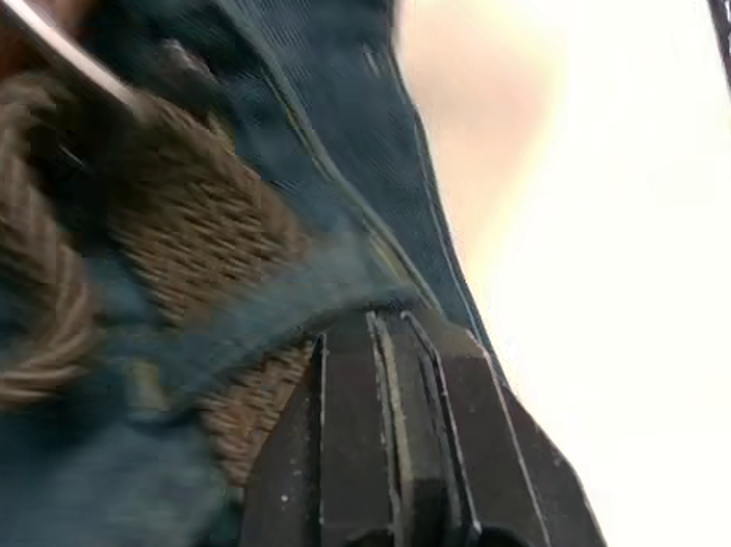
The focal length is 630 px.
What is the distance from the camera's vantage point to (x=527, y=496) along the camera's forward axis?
59 mm

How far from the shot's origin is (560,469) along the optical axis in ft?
0.209

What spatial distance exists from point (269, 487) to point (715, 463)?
0.145 metres

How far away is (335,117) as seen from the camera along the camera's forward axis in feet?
0.444

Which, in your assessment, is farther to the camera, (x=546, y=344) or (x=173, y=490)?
(x=546, y=344)

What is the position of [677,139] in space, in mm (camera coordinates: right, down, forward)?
(101, -43, 205)

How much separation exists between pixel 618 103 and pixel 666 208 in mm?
38

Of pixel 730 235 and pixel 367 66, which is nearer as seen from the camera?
pixel 367 66

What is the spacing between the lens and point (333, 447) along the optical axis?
0.206 feet

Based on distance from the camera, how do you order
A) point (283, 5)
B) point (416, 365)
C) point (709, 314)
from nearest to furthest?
point (416, 365), point (283, 5), point (709, 314)

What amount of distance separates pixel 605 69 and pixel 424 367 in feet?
0.559

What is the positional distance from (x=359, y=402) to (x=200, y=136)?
0.061 m

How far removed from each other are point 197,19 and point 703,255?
15.4 centimetres

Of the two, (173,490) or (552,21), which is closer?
(173,490)

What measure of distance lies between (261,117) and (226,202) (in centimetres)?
2.7

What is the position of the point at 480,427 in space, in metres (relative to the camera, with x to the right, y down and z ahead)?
(0.012, 0.016, 0.066)

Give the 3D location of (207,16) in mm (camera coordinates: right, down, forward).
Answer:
(-31, -50, 124)

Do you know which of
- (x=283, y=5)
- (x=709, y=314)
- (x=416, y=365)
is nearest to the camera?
(x=416, y=365)

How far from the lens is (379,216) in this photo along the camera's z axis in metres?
0.129

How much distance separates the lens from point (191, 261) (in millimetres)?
104

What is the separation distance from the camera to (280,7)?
0.135 metres

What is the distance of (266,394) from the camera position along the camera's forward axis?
91 millimetres

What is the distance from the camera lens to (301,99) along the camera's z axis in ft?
0.434
